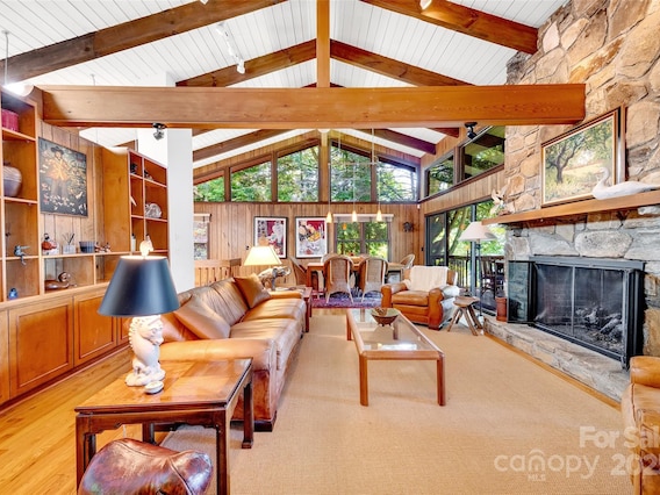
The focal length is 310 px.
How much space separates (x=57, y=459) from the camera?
5.70 ft

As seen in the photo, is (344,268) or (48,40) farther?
(344,268)

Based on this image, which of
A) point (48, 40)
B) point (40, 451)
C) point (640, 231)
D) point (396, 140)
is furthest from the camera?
point (396, 140)

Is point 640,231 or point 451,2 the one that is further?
point 451,2

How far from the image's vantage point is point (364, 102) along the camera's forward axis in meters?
3.04

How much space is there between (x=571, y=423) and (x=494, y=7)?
398cm

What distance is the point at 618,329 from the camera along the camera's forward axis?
8.85 ft

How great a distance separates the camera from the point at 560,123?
3108mm

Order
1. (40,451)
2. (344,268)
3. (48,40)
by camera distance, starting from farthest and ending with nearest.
(344,268), (48,40), (40,451)

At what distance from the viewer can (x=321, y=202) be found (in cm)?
847

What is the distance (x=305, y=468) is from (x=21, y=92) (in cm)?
375

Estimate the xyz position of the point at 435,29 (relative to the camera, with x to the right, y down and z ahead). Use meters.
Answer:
(1.32, -2.74, 3.90)

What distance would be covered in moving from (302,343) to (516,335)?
8.04 ft

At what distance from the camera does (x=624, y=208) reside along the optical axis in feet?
7.84

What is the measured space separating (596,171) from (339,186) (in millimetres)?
6202

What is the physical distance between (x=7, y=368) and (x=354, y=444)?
2548 millimetres

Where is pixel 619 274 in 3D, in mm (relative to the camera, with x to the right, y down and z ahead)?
(2451, 232, 2638)

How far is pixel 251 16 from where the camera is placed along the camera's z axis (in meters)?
3.80

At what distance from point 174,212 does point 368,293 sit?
4.53 metres

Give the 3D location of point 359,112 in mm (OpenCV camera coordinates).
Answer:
(289, -1332, 3048)

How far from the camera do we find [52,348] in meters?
2.61

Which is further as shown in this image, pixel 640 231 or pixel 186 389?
pixel 640 231

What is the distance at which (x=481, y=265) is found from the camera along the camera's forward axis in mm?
5437
